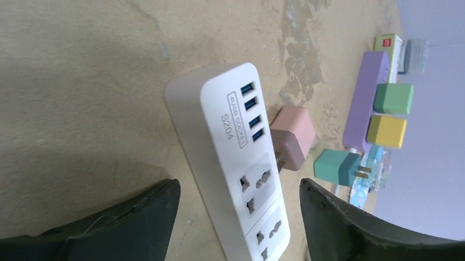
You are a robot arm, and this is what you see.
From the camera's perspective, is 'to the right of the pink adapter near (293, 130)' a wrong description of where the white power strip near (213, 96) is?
yes
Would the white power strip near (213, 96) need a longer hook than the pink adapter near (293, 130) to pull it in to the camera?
no
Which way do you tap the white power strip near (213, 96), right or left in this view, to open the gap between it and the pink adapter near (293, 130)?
left
